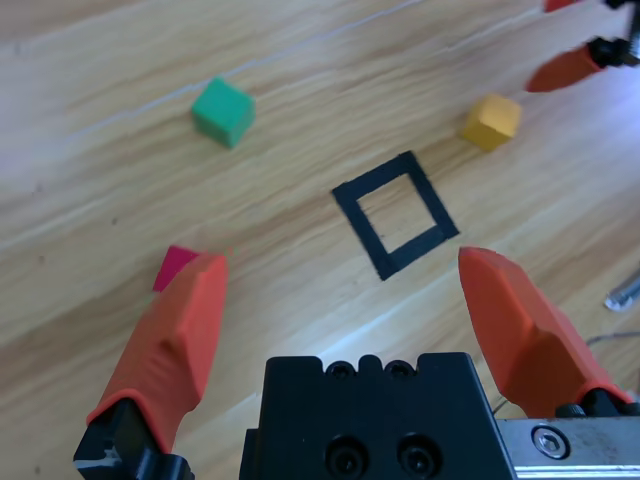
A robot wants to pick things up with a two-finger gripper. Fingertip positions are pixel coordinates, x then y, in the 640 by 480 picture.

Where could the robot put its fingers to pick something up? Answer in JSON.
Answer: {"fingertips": [[467, 104], [503, 149]]}

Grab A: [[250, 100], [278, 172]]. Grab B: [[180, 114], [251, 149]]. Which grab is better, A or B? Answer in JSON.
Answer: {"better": "B", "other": "slips"}

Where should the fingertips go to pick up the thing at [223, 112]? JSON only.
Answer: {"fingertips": [[185, 123], [262, 127]]}

